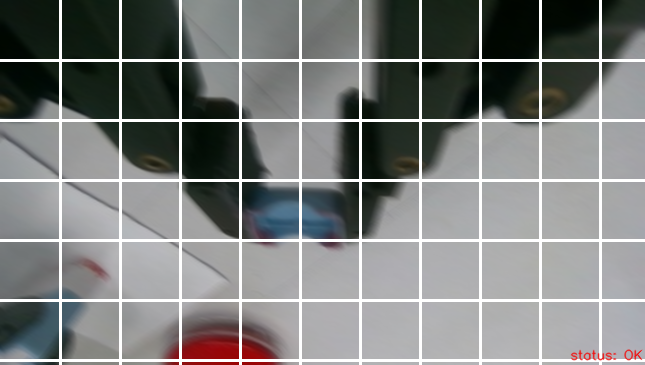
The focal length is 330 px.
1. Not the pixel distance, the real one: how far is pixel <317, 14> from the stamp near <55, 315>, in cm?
18.0
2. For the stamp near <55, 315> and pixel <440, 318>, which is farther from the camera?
pixel <440, 318>
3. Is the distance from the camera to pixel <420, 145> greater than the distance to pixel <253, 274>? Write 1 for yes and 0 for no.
0
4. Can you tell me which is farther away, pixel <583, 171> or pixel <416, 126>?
pixel <583, 171>
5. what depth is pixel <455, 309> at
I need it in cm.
22.0
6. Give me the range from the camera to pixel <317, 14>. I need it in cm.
12.2
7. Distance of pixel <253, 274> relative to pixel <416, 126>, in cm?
15.6
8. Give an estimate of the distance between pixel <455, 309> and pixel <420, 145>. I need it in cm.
19.0
